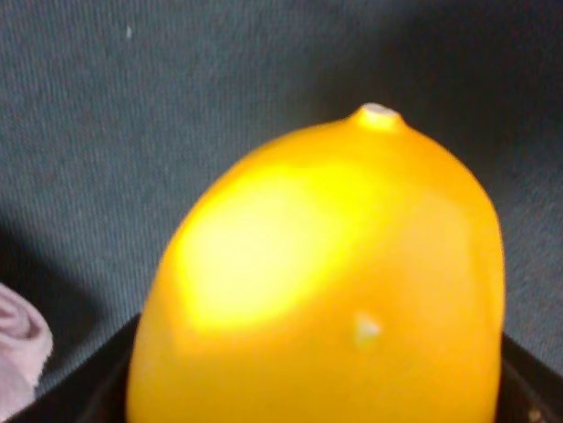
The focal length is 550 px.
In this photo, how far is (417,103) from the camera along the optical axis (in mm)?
197

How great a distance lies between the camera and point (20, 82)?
196 millimetres

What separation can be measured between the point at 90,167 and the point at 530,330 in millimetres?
189

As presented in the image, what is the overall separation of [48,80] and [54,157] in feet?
0.092

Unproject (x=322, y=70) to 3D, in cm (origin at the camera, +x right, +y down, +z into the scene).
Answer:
(1.4, -4.9, 19.3)

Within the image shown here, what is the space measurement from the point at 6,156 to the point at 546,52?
0.640 ft

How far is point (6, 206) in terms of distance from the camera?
0.213 meters

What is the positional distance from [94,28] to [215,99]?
0.152 feet

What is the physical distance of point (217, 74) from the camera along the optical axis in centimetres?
19.9

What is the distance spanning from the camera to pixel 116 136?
20.5 cm

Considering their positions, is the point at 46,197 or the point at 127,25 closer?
the point at 127,25

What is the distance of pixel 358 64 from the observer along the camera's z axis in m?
0.192

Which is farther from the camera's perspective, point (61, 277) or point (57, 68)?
point (61, 277)

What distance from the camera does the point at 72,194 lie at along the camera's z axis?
212mm

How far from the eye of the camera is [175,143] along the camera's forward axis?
8.14 inches

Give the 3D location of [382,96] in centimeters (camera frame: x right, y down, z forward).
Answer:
(3.6, -4.0, 19.5)

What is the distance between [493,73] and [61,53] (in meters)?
0.149

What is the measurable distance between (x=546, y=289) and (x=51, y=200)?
19.9cm

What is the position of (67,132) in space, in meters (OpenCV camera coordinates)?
(-0.078, -0.029, 0.204)

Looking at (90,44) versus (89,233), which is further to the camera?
(89,233)

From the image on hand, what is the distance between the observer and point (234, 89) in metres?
0.201
